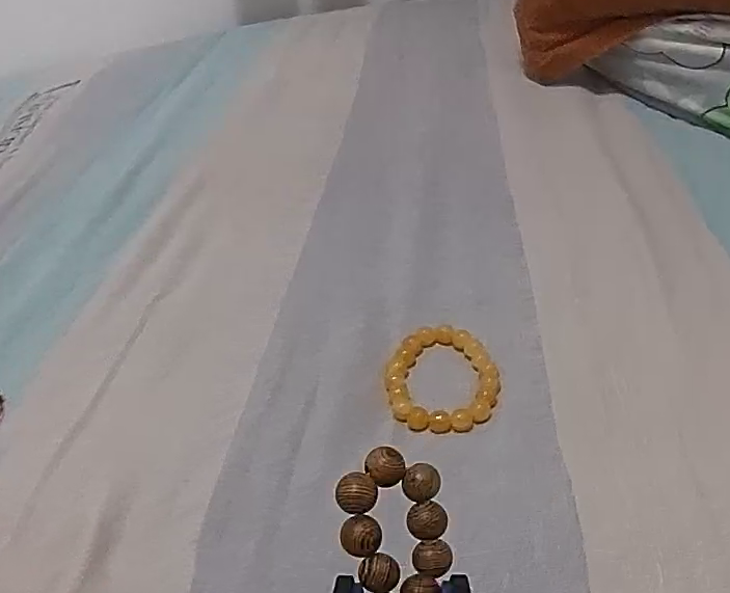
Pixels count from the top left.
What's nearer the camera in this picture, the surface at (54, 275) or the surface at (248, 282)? The surface at (248, 282)
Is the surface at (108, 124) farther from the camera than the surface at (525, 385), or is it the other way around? The surface at (108, 124)
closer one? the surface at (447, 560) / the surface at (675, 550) The surface at (447, 560)
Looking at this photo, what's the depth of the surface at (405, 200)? 474mm
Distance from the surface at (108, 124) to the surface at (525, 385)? 681mm
